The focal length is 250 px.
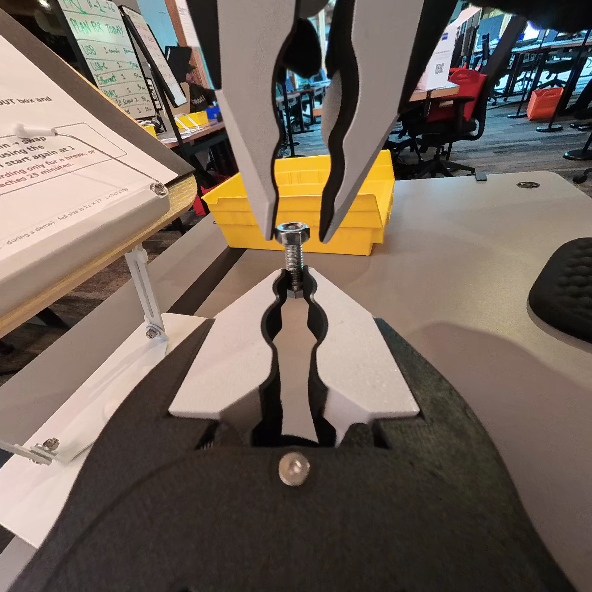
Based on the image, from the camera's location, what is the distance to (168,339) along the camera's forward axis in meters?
0.308

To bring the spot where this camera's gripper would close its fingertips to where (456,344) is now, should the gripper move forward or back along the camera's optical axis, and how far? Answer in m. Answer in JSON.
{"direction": "forward", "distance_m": 0.101}

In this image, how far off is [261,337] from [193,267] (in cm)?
40.7

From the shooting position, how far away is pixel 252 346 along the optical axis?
83 millimetres

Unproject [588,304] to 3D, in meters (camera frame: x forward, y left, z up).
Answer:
(0.241, -0.284, -0.008)

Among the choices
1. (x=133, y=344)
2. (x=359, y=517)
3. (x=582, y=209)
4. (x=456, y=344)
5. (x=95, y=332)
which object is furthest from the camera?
(x=582, y=209)

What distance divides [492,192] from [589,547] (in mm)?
537

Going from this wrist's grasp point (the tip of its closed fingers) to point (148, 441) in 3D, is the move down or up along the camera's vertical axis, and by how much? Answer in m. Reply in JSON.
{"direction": "down", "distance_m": 0.049}

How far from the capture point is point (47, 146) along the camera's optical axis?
0.591 ft

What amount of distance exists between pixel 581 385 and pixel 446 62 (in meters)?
1.705

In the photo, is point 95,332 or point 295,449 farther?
point 95,332

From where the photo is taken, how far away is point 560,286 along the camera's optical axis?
262 millimetres

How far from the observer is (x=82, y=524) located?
4.5 cm

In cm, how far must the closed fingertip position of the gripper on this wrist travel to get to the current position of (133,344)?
27.8

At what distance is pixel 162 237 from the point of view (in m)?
2.377

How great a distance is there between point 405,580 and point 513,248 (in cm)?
44.2

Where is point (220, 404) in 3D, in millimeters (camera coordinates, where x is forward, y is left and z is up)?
(65, 20, -28)

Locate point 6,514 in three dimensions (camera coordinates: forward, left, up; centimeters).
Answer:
(19.7, 23.0, -17.3)

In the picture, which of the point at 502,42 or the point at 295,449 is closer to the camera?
the point at 295,449

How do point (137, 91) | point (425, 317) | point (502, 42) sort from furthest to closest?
point (502, 42)
point (137, 91)
point (425, 317)

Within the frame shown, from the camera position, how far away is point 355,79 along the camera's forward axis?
0.095 metres

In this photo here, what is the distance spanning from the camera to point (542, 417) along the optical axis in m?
0.194

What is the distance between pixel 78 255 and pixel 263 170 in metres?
0.127

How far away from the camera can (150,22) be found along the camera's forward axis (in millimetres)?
4663

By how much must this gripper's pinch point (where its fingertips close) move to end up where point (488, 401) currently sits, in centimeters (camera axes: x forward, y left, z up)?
(5.7, -16.2, -10.4)

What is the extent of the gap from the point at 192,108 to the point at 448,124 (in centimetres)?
255.3
